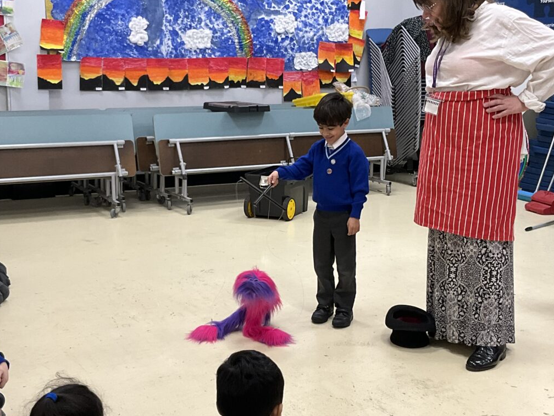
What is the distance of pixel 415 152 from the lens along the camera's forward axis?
25.1 feet

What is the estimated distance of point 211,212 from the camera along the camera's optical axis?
6.01 metres

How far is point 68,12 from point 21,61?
62cm

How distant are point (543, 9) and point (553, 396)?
17.5ft

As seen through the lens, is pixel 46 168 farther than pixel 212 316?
Yes

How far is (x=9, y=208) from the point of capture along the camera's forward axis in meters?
6.06

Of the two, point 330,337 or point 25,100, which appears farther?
point 25,100

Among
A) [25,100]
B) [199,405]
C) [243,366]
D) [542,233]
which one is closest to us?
[243,366]

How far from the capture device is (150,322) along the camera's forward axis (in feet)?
11.1

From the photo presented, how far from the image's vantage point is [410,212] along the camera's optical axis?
6045mm

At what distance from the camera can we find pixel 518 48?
2.67 m

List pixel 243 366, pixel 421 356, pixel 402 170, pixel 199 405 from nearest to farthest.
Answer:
pixel 243 366
pixel 199 405
pixel 421 356
pixel 402 170

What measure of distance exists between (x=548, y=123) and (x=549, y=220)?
1505 millimetres

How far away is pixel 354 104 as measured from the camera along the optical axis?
22.4 ft

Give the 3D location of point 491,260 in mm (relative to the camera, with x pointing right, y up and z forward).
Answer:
(875, -212, 2880)

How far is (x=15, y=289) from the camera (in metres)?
3.84

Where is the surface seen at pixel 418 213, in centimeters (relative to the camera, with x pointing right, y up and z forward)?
(61, -3, 307)

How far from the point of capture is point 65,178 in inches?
221

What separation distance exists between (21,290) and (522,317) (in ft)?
8.65

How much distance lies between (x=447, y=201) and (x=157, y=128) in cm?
355

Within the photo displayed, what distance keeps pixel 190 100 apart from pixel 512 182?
4879 mm

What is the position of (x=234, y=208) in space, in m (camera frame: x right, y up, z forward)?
(-0.37, 0.00, 6.18)

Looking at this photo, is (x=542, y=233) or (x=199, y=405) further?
(x=542, y=233)
